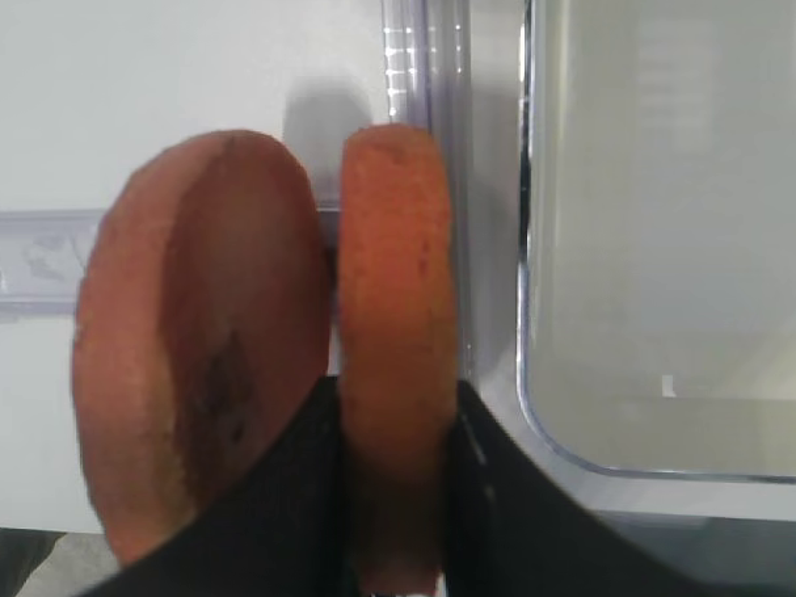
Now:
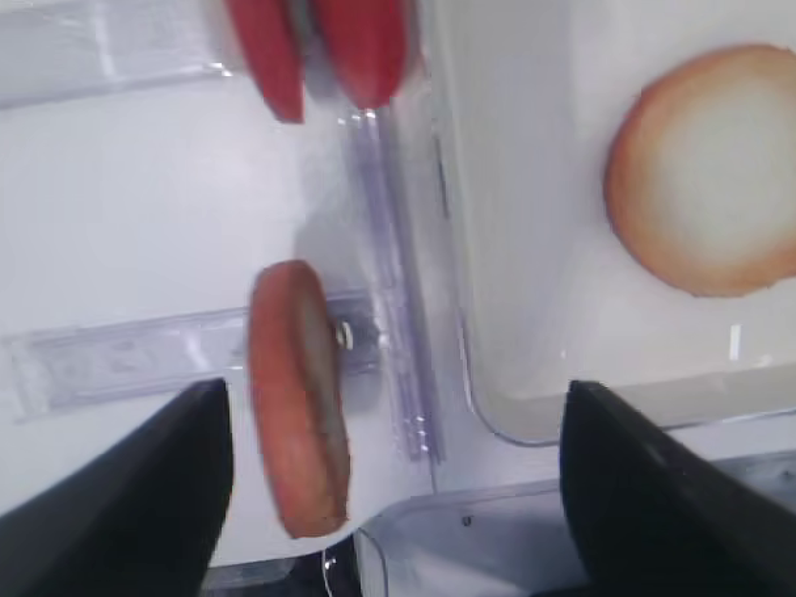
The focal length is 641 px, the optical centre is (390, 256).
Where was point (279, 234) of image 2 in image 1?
[264, 101]
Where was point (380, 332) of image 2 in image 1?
hidden
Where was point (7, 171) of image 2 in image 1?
out of view
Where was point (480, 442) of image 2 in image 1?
[535, 450]
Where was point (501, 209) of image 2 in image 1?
[621, 93]
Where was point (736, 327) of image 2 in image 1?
out of view
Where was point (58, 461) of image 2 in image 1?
out of view
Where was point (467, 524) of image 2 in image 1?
hidden
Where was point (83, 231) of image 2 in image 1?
out of view
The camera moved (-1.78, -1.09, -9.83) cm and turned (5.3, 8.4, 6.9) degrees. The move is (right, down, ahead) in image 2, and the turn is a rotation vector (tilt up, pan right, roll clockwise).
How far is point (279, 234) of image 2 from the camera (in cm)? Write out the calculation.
Same point in image 1: (264, 101)
Lens distortion: small
With the camera's turn undone = (264, 101) rotated by (-5.3, -8.4, -6.9) degrees = (151, 180)
Parallax in x = 151 − 279 = -128 px
Pixels from centre = 151 − 390 = -239 px
Depth = (focal length × move right − pixels from centre × move ahead) ÷ parallax = (641 × (-1.78) − (-239) × (-9.83)) ÷ (-128) = (-1140.98 − 2349.37) ÷ (-128) = -3490.35 ÷ (-128) = 27.3 cm
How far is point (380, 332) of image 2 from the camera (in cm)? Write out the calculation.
Same point in image 1: hidden, so can't triangulate
Depth ≈ 28.6 cm
